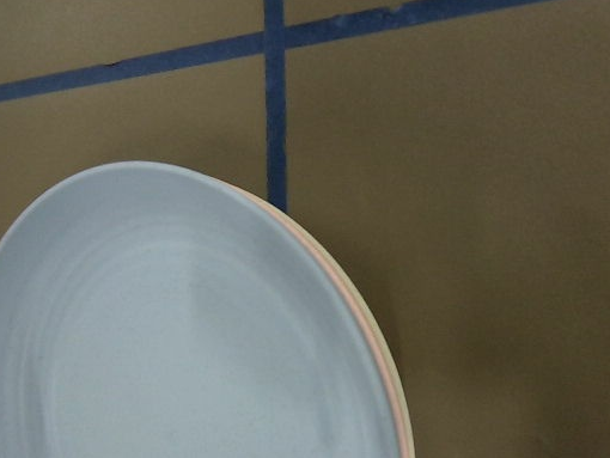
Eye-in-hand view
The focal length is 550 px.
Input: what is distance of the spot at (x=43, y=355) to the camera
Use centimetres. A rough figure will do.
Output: approximately 28 centimetres
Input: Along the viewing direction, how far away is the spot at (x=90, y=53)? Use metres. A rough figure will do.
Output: approximately 0.30 metres
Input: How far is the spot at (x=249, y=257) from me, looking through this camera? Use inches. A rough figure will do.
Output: approximately 9 inches
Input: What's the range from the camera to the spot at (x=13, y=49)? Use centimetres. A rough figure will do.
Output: approximately 32 centimetres
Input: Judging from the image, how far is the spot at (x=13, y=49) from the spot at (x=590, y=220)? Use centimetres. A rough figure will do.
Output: approximately 31 centimetres
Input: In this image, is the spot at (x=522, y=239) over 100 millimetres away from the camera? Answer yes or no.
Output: yes
